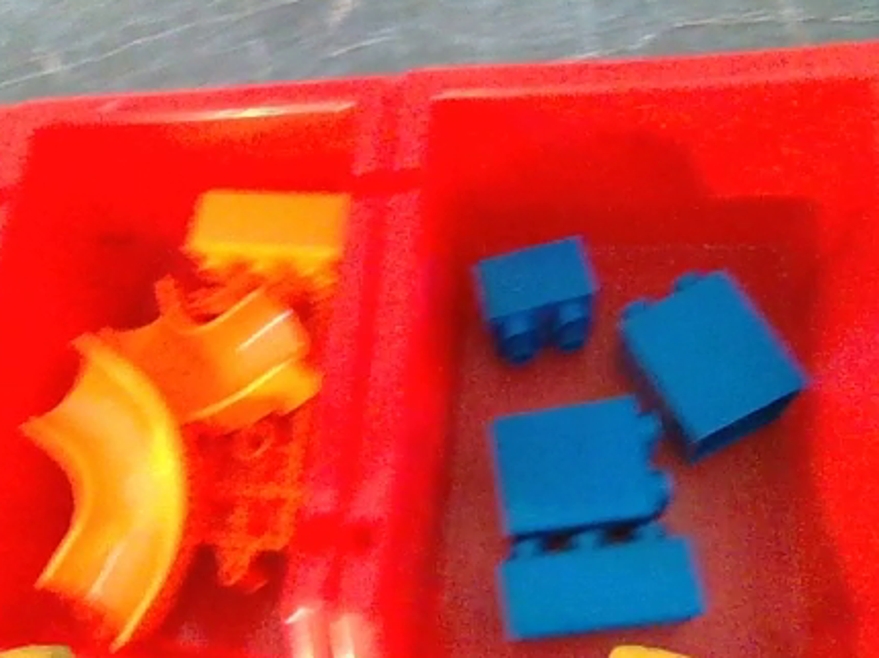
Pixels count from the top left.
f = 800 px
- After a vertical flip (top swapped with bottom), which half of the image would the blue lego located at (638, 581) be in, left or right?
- right
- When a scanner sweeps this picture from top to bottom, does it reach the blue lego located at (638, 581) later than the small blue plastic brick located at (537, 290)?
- yes
